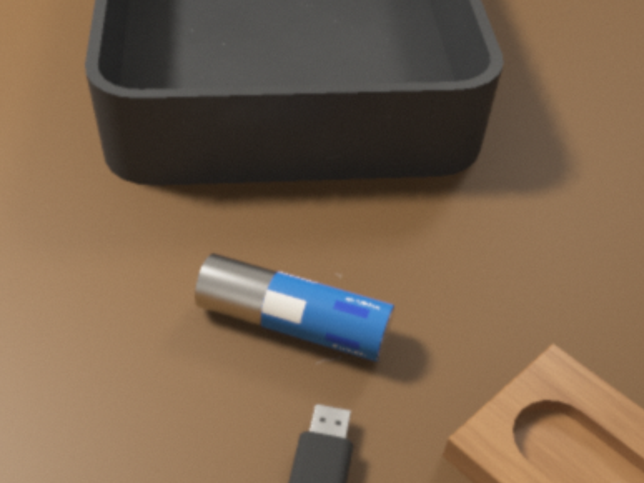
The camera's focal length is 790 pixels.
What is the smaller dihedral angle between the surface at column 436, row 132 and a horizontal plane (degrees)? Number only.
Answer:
90
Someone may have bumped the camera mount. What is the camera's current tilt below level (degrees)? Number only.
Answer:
46
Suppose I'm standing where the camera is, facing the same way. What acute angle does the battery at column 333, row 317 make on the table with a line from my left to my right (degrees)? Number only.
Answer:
19
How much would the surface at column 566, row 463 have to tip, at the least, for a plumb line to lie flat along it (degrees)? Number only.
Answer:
90
